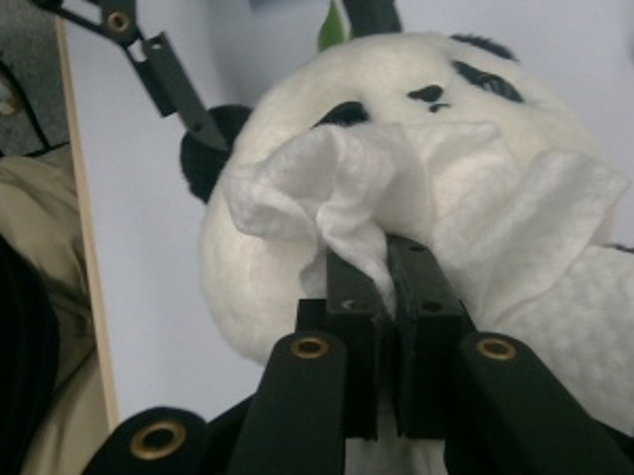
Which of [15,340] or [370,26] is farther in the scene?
[15,340]

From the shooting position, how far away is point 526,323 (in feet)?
0.308

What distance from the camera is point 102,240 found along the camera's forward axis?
248 mm

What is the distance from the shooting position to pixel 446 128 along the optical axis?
0.105 meters

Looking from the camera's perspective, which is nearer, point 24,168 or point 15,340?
point 15,340

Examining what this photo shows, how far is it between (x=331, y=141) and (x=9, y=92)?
4.330ft

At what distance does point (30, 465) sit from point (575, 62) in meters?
0.430

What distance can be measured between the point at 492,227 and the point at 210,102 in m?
0.216

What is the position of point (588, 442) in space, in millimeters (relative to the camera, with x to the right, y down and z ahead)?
(31, 23, 51)

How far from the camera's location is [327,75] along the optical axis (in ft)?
0.445

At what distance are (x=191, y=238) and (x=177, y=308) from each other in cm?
3.7

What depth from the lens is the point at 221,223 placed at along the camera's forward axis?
12.5 cm

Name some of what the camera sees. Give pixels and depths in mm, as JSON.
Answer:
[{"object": "crumpled white wet wipe", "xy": [389, 185], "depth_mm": 97}]

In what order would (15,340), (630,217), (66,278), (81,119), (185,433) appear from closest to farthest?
(185,433) < (630,217) < (81,119) < (15,340) < (66,278)

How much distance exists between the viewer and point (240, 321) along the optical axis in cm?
11.6

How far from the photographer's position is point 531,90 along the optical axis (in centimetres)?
13.3

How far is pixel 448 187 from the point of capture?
0.346 ft

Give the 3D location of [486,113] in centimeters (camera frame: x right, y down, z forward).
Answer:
(4.3, -3.2, 11.6)
